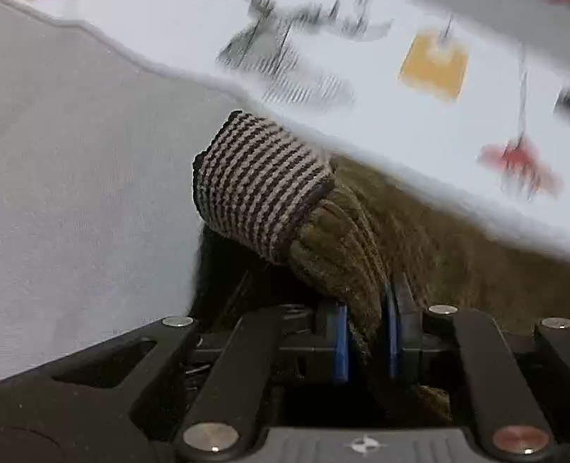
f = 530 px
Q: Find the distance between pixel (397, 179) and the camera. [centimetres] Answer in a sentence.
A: Its depth is about 37.2 cm.
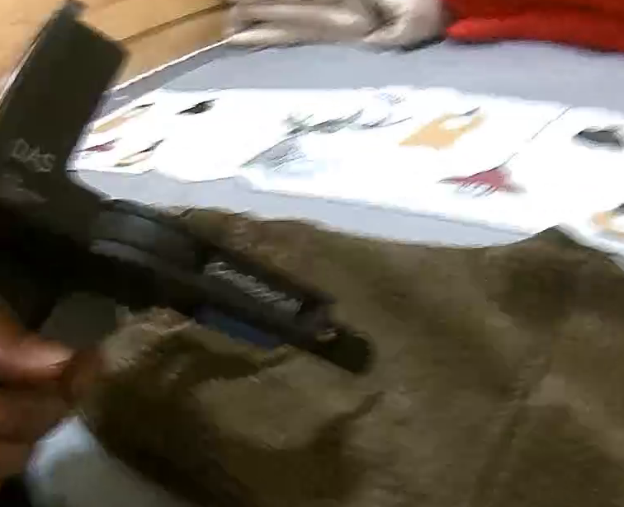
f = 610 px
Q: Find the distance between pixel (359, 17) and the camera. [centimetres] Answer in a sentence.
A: Its depth is about 113.7 cm.
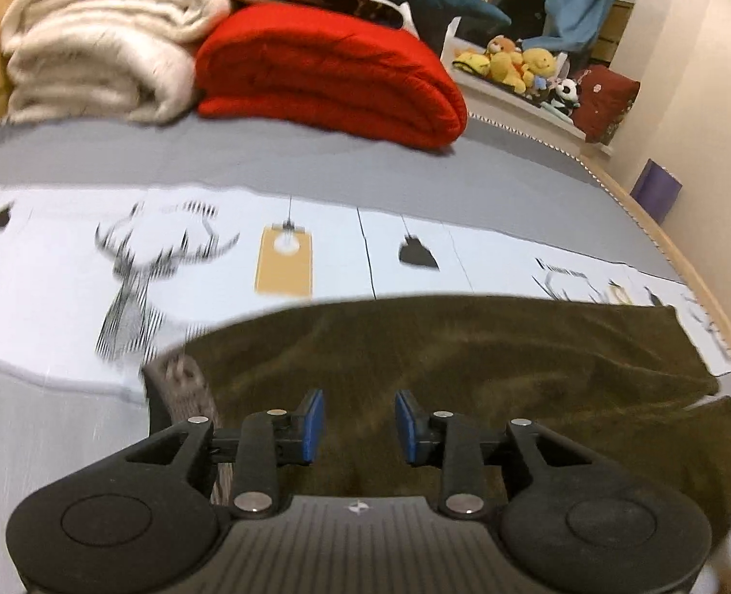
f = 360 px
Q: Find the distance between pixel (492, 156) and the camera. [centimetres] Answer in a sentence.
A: Its depth is about 90.9 cm.
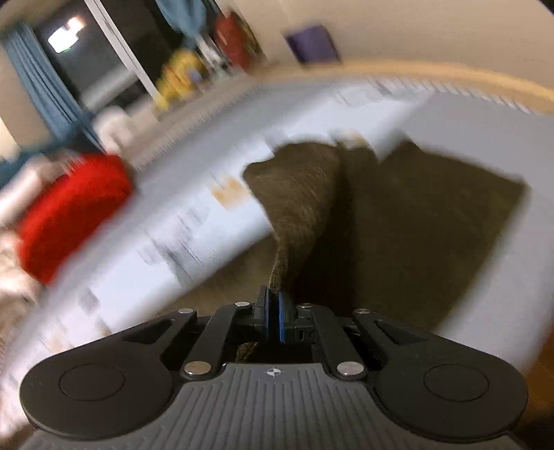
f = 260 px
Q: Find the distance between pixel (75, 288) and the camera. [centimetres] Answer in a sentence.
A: Its depth is about 57.1 cm.
